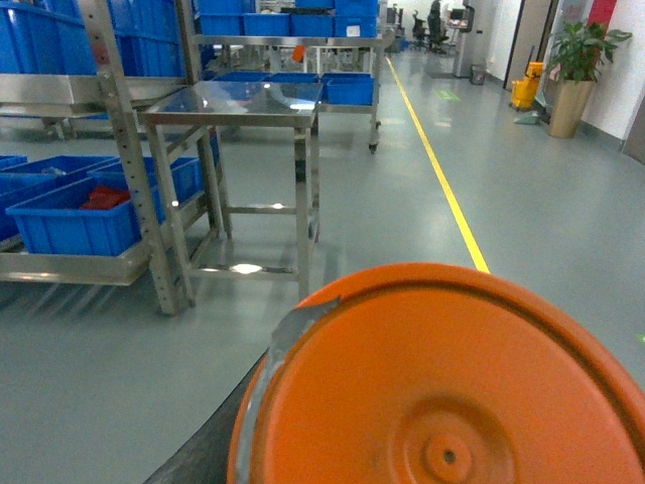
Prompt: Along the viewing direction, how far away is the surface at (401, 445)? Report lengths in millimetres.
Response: 85 millimetres.

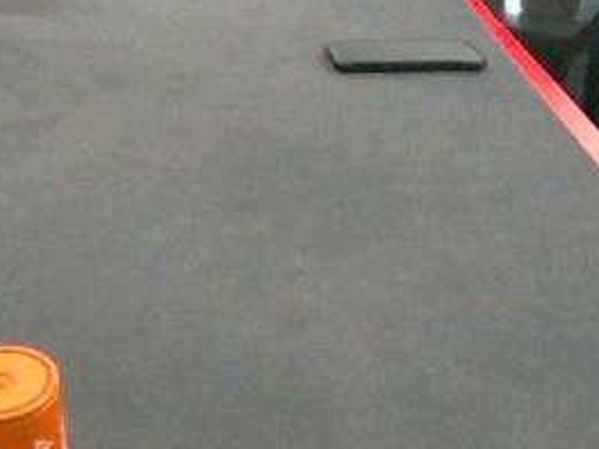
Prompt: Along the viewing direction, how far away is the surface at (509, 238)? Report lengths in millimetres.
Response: 670 millimetres.

